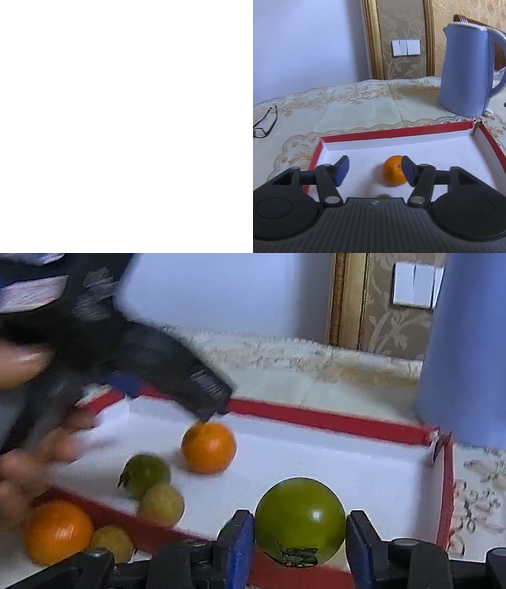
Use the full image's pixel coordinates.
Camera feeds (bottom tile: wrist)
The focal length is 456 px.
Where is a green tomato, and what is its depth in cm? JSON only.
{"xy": [300, 518], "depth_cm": 13.4}
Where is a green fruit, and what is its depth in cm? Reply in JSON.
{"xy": [146, 475], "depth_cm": 29.8}
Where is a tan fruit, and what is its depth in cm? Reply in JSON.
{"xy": [161, 503], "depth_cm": 27.7}
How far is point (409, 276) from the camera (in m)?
0.915
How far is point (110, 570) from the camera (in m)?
0.083
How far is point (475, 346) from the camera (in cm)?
41.1
